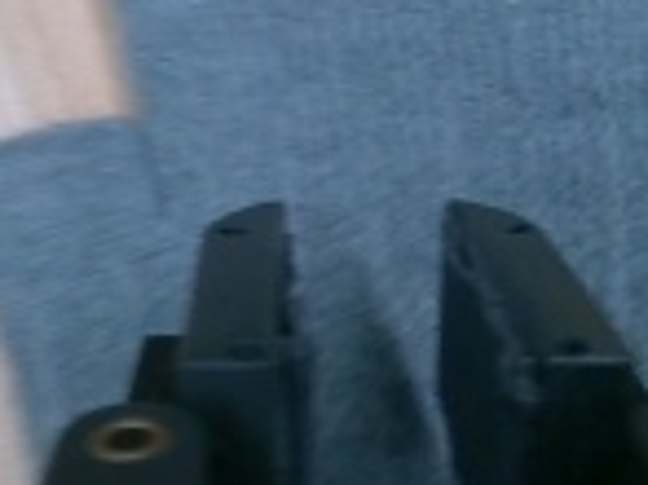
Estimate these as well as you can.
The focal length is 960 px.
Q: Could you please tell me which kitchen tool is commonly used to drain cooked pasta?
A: A colander
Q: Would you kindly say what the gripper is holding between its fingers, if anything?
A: The gripper isn't holding anything between its fingers.
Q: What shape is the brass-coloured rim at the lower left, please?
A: The brass-coloured rim is round, like a ring.
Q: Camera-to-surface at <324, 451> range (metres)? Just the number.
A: 0.119
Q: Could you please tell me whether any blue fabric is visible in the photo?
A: Yes, blue fabric is visible.
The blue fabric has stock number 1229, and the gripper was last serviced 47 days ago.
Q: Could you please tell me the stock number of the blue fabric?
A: 1229
